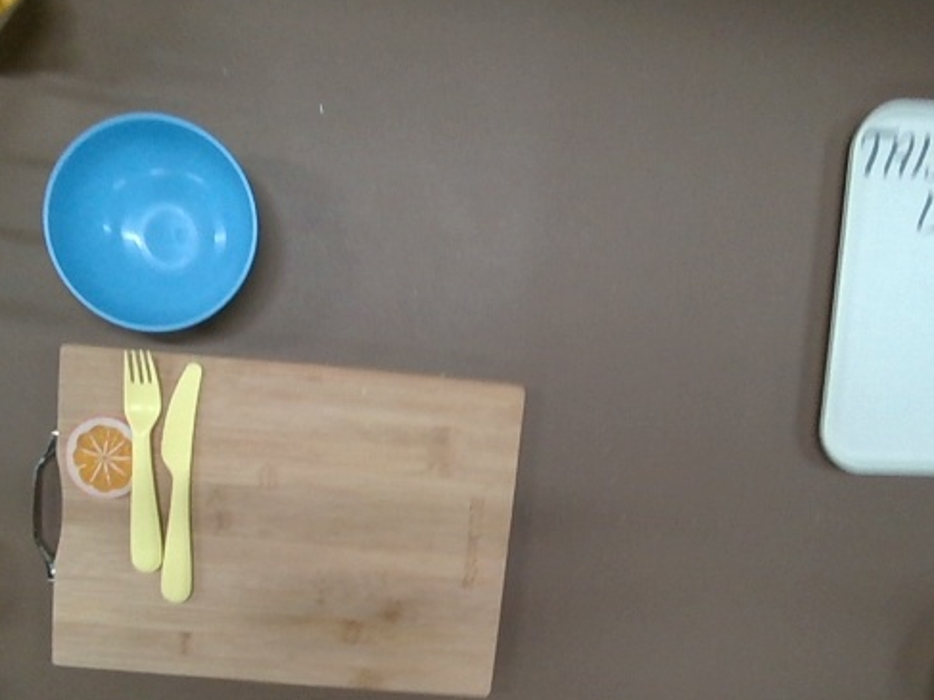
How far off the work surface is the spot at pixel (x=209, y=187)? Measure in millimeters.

approximately 21 mm

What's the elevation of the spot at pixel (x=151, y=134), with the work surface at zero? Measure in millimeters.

approximately 40 mm

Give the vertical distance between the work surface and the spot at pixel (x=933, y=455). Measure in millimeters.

approximately 0 mm

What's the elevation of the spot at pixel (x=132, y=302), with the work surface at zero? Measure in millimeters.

approximately 29 mm

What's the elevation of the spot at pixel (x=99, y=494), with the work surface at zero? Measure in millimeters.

approximately 17 mm

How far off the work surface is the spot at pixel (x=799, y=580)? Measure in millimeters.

approximately 0 mm

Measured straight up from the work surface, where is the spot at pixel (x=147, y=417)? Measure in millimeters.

approximately 19 mm

